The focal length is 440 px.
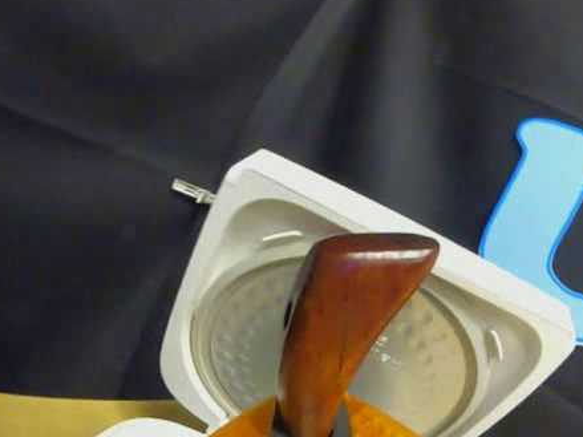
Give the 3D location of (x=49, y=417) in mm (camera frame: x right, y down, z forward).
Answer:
(-397, 373, 541)

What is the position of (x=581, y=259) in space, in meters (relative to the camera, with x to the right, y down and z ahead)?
(0.398, 0.069, 0.487)

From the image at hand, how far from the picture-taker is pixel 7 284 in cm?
76.9

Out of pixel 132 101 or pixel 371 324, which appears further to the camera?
pixel 132 101

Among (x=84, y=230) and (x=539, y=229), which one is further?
(x=84, y=230)

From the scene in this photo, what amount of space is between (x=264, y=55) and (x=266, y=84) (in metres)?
0.073

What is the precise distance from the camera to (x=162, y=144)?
83.7cm

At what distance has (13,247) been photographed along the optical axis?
0.747 m

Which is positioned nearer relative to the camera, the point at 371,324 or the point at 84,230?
the point at 371,324

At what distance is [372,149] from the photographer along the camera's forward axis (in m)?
0.676

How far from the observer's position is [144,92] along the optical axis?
0.762m

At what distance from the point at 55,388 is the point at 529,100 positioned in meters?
1.311

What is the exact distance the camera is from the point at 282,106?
0.755 meters

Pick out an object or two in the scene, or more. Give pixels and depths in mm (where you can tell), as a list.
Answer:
- lid [465,367]
- spoon handle [339,320]: 101 mm

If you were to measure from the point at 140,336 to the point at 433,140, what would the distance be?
77.7 centimetres

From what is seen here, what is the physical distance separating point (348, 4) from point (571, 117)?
46.7 centimetres

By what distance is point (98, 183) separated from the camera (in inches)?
31.27

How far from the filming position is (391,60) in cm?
66.7
